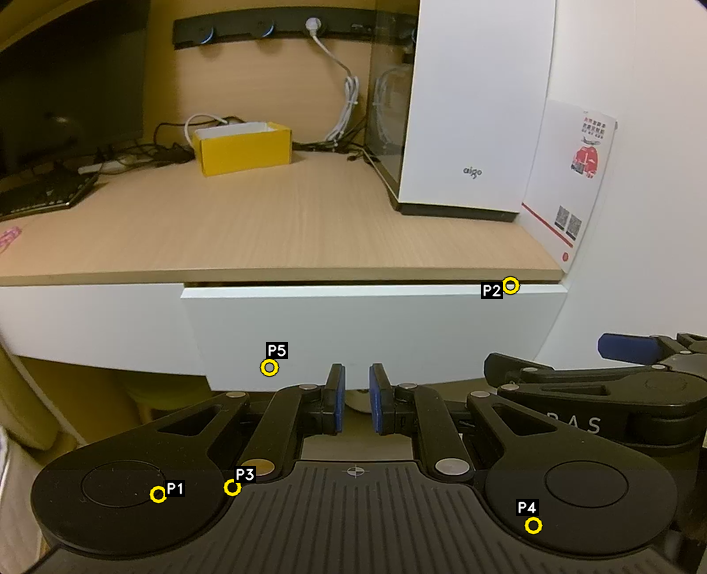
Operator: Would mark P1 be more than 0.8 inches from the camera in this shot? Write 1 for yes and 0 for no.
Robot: 1
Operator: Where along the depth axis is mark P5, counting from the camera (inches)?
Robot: Around 16.1 inches
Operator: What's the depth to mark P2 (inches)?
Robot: Around 16.2 inches
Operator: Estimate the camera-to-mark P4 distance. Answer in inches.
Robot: Around 1.6 inches
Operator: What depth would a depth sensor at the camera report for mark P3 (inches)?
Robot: Around 2.1 inches
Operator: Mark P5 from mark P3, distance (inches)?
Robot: Around 14.5 inches
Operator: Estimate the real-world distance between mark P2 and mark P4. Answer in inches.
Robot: Around 16.3 inches
